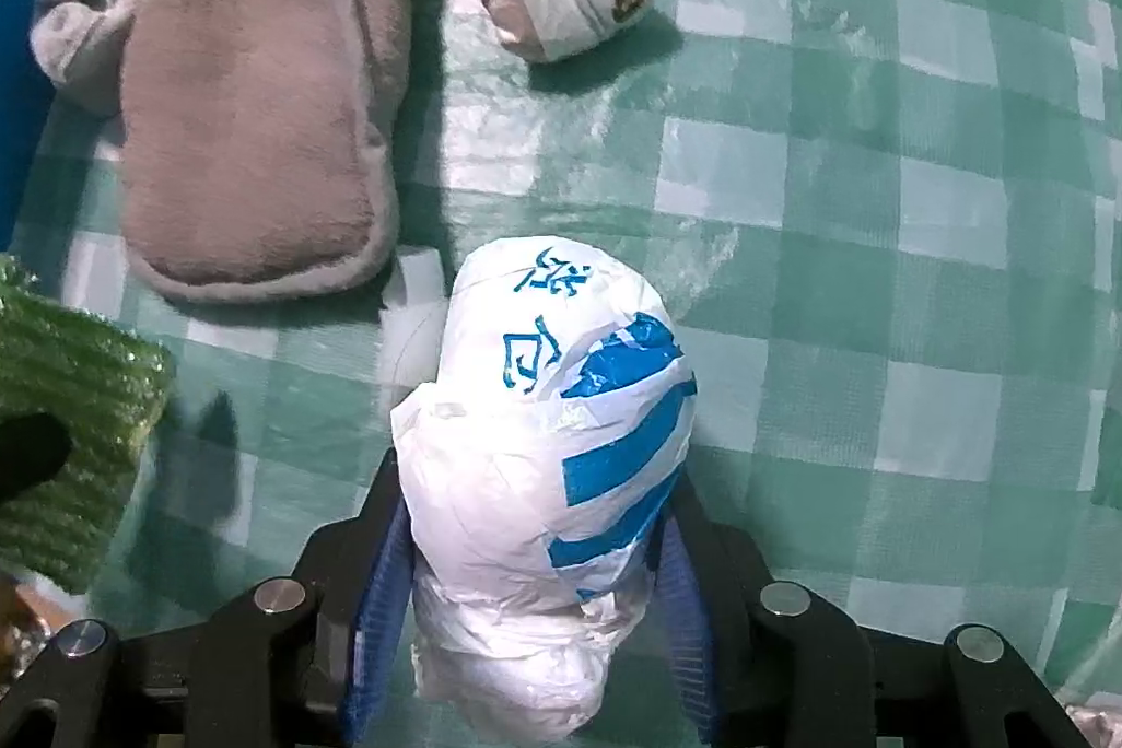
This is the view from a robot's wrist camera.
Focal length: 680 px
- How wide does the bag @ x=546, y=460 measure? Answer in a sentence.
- The bag @ x=546, y=460 measures 1.6 in across.
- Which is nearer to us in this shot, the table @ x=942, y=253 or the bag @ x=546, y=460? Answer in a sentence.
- Between the bag @ x=546, y=460 and the table @ x=942, y=253, the nearer to the camera turns out to be the bag.
